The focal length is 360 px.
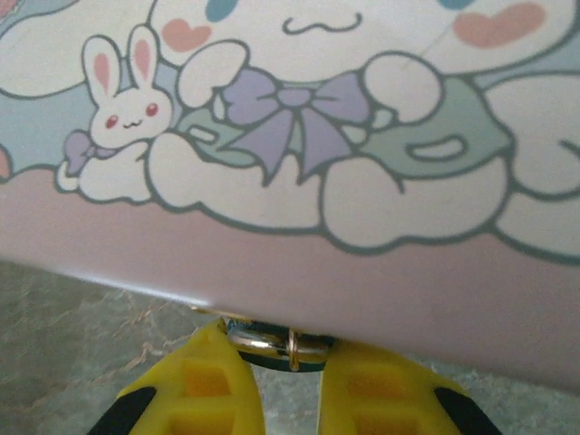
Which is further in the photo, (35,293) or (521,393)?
(35,293)

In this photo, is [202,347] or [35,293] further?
[35,293]

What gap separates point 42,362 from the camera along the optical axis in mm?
187

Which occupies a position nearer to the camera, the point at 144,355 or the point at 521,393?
the point at 521,393

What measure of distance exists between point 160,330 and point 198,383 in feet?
0.365

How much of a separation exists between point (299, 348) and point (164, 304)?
11.0 cm

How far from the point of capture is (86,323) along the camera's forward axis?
0.591 ft

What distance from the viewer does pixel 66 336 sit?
7.23 inches

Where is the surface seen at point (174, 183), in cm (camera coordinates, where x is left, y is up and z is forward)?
(1.9, 0.5, 5.5)

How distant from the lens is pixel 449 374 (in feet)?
0.404

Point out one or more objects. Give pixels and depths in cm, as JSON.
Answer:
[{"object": "padlock", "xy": [263, 345], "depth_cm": 7.6}]

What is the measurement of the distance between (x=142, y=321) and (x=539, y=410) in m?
0.162

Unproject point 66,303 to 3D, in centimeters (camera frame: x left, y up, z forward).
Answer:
(12.0, -4.7, 18.6)

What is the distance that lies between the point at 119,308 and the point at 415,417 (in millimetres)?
160

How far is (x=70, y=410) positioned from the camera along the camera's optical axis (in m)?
0.177

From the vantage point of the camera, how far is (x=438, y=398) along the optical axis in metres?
0.060

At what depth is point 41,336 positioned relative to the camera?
190mm

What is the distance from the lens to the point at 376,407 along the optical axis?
5.8cm
